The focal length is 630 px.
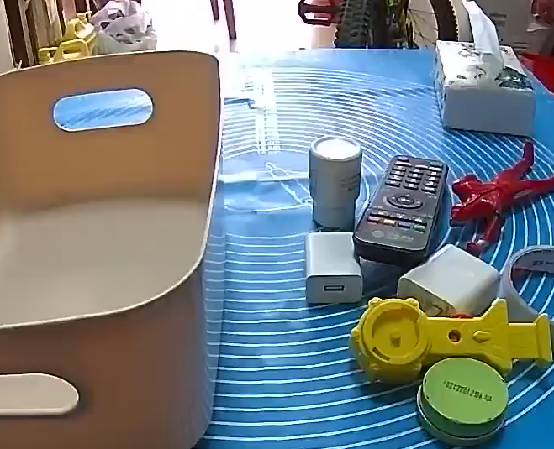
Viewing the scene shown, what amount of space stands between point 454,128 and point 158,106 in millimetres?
293

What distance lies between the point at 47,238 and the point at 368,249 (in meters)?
0.247

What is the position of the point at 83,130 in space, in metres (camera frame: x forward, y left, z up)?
(0.491, 0.155, 0.080)

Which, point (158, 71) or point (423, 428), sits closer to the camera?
point (423, 428)

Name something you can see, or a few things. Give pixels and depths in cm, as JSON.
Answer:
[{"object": "empty beige bin", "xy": [43, 262], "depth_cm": 44.5}, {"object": "white cylinder", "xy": [335, 180], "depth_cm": 44.6}, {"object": "yellow toy", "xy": [438, 339], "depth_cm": 33.8}, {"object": "green round tin", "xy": [461, 402], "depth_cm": 30.8}, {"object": "tissue box", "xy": [484, 90], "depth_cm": 57.3}, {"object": "black remote", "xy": [402, 207], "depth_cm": 43.8}]

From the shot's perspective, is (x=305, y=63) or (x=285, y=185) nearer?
(x=285, y=185)

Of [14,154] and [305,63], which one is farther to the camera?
[305,63]

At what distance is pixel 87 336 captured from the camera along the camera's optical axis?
0.746 feet

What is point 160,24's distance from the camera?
8.070 ft

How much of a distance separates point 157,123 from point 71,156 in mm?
78

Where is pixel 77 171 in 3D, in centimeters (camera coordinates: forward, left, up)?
(50.2, 16.3, 4.7)

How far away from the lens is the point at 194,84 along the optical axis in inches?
18.49

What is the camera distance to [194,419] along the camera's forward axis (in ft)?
0.955

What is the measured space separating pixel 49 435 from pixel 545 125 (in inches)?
22.14

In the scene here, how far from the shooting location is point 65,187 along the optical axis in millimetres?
505

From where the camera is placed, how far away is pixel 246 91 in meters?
0.689

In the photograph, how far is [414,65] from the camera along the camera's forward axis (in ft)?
2.463

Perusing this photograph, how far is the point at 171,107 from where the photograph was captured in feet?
1.584
